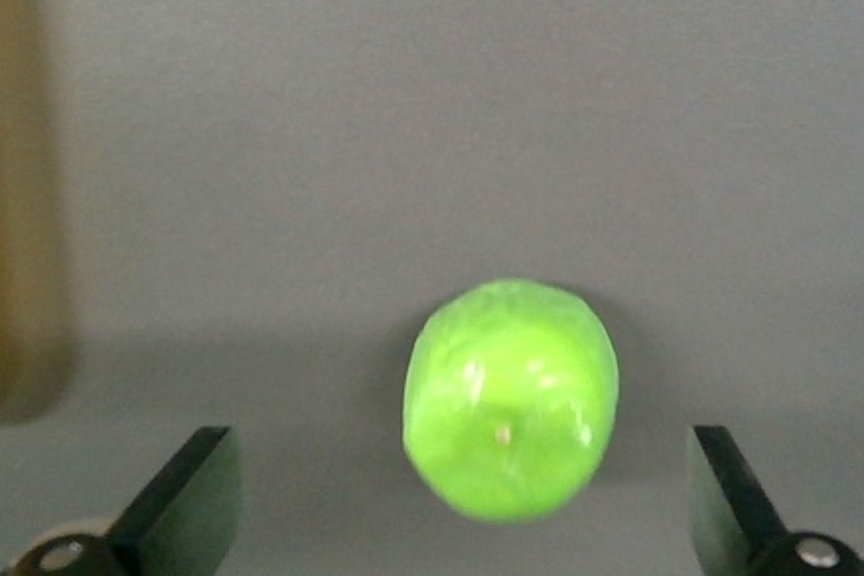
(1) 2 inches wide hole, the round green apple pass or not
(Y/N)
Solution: N
